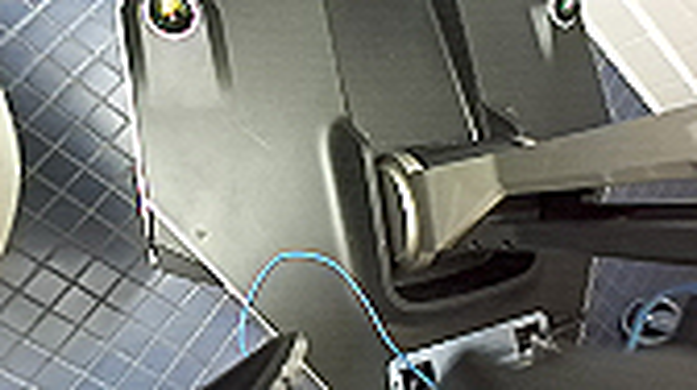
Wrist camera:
Which one's nearer, pixel [620, 85] or pixel [221, 109]? Answer: pixel [221, 109]
Looking at this photo, what's the depth of pixel [39, 122]? I need it in metres. Just the number. Answer: 0.604
Which has the larger depth value, pixel [636, 168] or pixel [93, 101]? Answer: pixel [93, 101]
If you measured straight from pixel [636, 168] to pixel [93, 101] with a ruler, what would you get? I need it in metres. Just the number. Answer: 0.748
